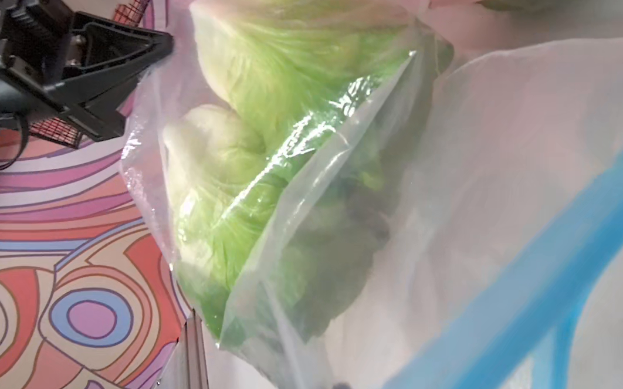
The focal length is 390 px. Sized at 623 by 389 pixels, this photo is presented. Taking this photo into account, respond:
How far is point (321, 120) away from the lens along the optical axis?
0.175 meters

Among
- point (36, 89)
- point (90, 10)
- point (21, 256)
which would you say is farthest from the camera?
point (21, 256)

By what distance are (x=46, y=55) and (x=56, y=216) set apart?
36.5 centimetres

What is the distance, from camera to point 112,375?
68.3 cm

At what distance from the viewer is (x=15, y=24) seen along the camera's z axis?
0.928ft

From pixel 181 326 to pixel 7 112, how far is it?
46.7cm

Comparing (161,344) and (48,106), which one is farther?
(161,344)

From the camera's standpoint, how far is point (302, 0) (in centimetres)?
19.4

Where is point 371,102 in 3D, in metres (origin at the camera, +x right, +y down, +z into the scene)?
(0.026, -0.037, 0.170)

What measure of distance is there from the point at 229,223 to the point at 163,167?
0.061 meters

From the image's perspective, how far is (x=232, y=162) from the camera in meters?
0.188

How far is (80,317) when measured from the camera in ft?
2.102

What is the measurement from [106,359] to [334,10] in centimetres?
68.0

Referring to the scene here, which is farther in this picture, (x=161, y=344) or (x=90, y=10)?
(x=161, y=344)

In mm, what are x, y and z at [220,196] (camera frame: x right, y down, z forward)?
(-42, 1, 187)

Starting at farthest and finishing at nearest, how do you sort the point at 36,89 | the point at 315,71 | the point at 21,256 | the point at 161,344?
the point at 161,344
the point at 21,256
the point at 36,89
the point at 315,71

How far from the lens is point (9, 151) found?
0.549 meters

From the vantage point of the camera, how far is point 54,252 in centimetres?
60.4

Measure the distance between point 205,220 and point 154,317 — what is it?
0.560 m

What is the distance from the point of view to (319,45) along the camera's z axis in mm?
179

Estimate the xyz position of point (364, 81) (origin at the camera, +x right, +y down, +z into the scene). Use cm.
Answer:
(2.4, -4.7, 17.4)

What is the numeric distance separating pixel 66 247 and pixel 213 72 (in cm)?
52.7
